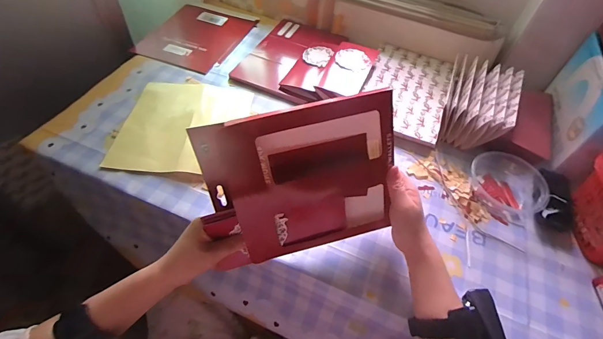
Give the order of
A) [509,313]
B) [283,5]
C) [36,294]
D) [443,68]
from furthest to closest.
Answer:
1. [36,294]
2. [283,5]
3. [443,68]
4. [509,313]

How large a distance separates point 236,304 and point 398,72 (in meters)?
0.557

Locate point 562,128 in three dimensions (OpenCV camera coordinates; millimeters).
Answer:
(463, -72, 585)

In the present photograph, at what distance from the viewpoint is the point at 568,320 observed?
436 millimetres

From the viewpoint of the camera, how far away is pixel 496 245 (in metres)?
0.494

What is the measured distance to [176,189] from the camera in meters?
0.513

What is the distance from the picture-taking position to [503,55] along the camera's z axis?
731 millimetres

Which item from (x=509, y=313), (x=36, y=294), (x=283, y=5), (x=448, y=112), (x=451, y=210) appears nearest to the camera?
(x=509, y=313)

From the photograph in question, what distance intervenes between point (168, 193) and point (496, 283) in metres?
0.495

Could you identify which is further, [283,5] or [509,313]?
[283,5]

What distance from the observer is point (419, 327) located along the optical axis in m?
0.392

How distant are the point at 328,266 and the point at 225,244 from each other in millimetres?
147

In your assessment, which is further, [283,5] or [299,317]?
[283,5]

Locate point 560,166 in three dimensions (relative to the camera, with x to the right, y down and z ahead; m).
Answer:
(0.440, -0.005, 0.562)

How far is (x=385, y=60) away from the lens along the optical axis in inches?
28.57

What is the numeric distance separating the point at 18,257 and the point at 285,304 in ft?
2.625

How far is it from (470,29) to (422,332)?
0.577m

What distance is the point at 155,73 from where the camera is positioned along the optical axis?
672mm

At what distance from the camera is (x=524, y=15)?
0.670 meters

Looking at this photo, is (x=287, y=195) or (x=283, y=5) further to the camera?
(x=283, y=5)

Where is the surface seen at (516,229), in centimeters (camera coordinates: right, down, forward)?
(33.3, 9.3, 51.2)

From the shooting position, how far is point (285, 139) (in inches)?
15.75

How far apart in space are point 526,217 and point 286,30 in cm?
62.8
